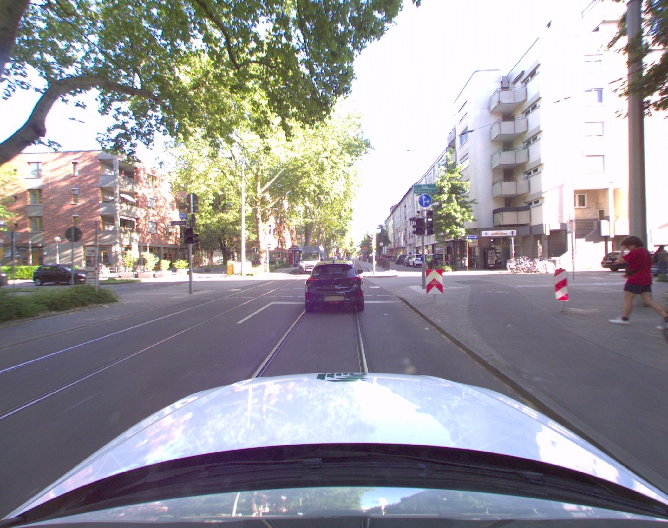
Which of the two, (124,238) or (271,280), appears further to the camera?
(124,238)

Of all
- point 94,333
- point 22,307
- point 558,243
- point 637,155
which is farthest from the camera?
point 558,243

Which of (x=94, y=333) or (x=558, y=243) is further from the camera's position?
(x=558, y=243)

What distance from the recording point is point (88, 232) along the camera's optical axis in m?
34.0

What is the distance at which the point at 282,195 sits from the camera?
101 ft

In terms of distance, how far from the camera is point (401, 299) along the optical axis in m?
10.6

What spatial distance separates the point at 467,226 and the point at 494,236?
10.8 feet

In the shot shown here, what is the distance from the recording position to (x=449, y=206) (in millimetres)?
25964

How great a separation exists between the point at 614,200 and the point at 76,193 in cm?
5196

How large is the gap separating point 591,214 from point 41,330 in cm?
3478

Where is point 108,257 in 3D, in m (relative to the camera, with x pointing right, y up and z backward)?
(-38.59, 1.06, -53.19)

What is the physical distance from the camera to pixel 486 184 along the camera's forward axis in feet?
94.8

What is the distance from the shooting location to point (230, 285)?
1839cm

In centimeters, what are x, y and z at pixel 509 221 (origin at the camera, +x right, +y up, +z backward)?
(1566, 368, -2706)

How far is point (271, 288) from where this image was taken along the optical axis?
15740mm

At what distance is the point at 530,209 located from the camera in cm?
2633

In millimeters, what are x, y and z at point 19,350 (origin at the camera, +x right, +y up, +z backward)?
(-5858, -1593, -5866)

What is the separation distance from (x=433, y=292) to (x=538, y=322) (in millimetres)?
3448

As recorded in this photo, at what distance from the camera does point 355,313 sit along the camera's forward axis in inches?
335

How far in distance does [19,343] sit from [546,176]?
31.0 meters

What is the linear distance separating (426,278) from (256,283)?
41.1 feet

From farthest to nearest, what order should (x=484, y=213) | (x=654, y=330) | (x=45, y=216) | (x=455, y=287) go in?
(x=45, y=216)
(x=484, y=213)
(x=455, y=287)
(x=654, y=330)

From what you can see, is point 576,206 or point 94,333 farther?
point 576,206
